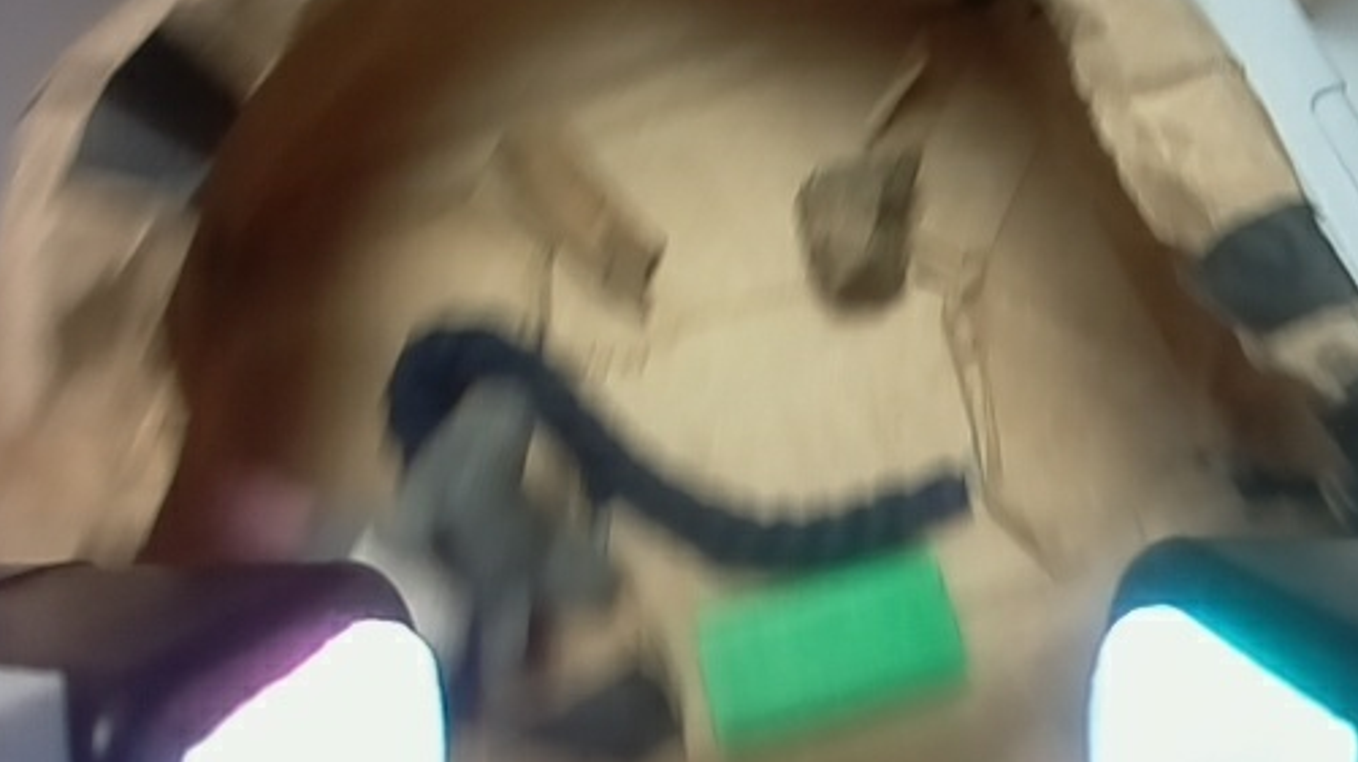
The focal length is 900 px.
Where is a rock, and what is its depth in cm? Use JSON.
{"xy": [857, 223], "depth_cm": 22.8}
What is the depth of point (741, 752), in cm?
21.3
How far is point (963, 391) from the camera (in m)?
0.236
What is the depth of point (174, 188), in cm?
16.9
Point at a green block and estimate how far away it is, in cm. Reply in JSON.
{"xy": [830, 646], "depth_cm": 20.6}
